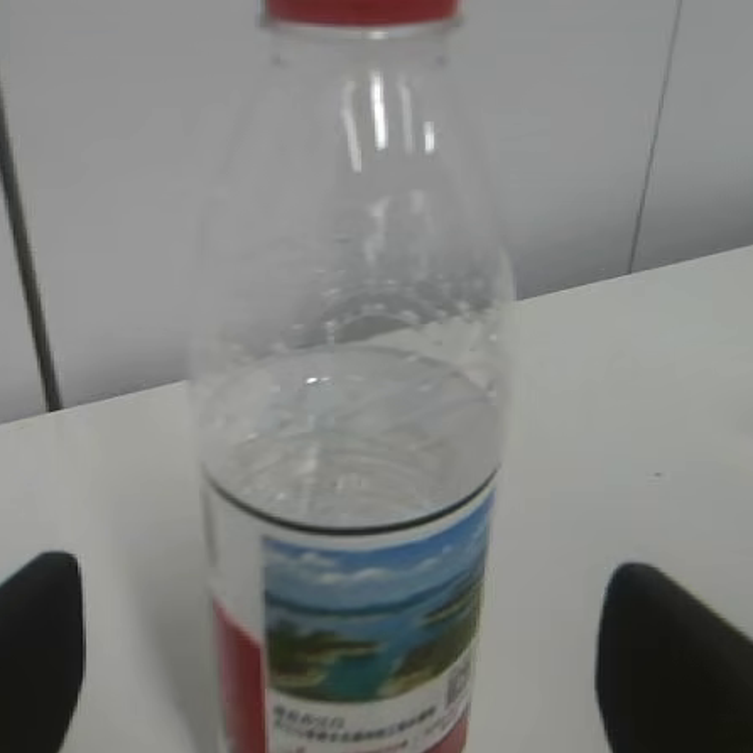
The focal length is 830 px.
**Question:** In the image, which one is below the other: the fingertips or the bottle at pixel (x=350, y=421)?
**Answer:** The fingertips.

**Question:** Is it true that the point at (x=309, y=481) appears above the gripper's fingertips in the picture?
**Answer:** Yes.

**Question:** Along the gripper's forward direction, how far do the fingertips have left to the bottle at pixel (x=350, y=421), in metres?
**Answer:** 0.033 metres.

